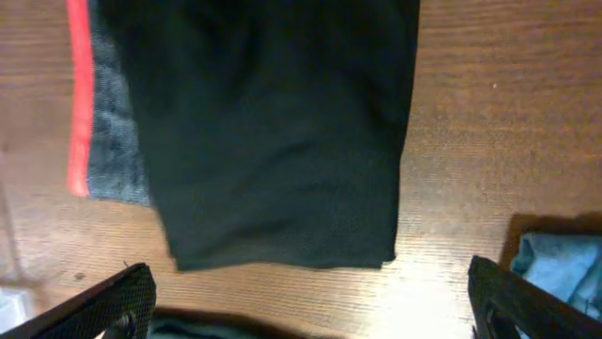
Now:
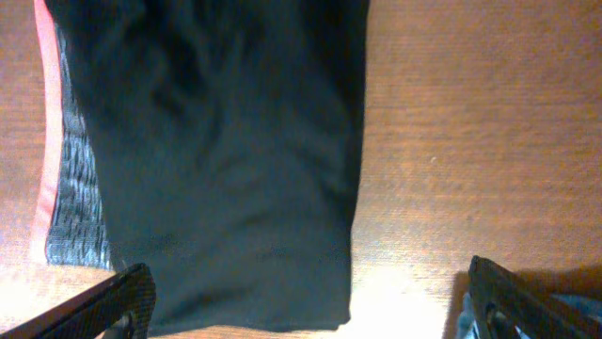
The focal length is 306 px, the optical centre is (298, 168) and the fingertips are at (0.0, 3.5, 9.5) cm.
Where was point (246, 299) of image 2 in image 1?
[286, 235]
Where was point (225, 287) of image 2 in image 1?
[264, 222]
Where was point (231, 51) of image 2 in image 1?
out of view
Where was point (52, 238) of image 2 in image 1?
[90, 171]
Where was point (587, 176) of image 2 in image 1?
out of view
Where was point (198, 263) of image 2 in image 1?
[236, 198]
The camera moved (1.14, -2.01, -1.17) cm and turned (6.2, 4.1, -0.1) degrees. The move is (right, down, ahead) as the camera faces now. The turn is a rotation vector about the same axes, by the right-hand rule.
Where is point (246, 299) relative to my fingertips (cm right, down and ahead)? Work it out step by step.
Same point in image 1: (286, 235)
Lens distortion: small
Without the rotation = (286, 235) rotated by (-6.2, -4.1, 0.1) degrees = (263, 271)
Disparity in y = 271 - 299 = -28 px
Pixels from centre = 271 - 168 = 103 px
Depth = (focal length × move down - pixels from centre × move ahead) / disparity = (306 × (-2.01) - 103 × (-1.17)) / (-28) = (-615.06 - (-120.51)) / (-28) = -494.55 / (-28) = 17.7 cm
Right of the camera = (x - centre x) × depth / focal length = (246 - 298) × 17.7 / 306 = -3.0 cm
Down from the camera = (y - centre y) × depth / focal length = (299 - 168) × 17.7 / 306 = 7.6 cm
From the fingertips = (right, down, depth) - fingertips = (-3.0, 7.6, 17.7) - (0.0, 3.5, 9.5) = (-3.0, 4.1, 8.2) cm
Would closing now pinch that exact spot? no
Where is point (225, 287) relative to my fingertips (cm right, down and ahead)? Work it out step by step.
Same point in image 1: (264, 222)
Lens distortion: small
Without the rotation = (264, 222) rotated by (-6.2, -4.1, 0.1) degrees = (240, 258)
Disparity in y = 258 - 287 = -29 px
Pixels from centre = 258 - 168 = 90 px
Depth = (focal length × move down - pixels from centre × move ahead) / disparity = (306 × (-2.01) - 90 × (-1.17)) / (-29) = (-615.06 - (-105.3)) / (-29) = -509.76 / (-29) = 17.6 cm
Right of the camera = (x - centre x) × depth / focal length = (225 - 298) × 17.6 / 306 = -4.2 cm
Down from the camera = (y - centre y) × depth / focal length = (287 - 168) × 17.6 / 306 = 6.8 cm
From the fingertips = (right, down, depth) - fingertips = (-4.2, 6.8, 17.6) - (0.0, 3.5, 9.5) = (-4.2, 3.3, 8.1) cm
Would closing now pinch that exact spot? no
